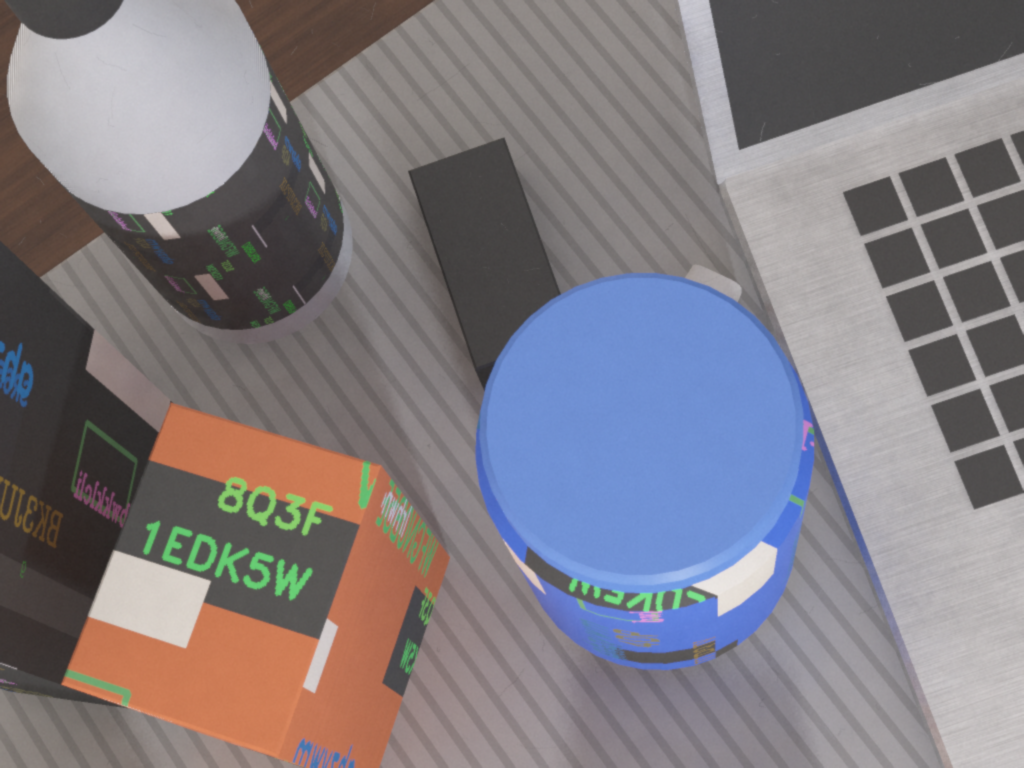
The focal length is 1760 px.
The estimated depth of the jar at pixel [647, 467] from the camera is 425 mm.
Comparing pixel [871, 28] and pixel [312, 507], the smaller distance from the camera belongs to pixel [312, 507].
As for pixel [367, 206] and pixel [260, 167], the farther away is pixel [367, 206].
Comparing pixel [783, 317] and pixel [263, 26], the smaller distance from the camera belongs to pixel [783, 317].
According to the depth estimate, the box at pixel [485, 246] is 565 mm from the camera.
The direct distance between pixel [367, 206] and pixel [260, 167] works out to 110 mm.
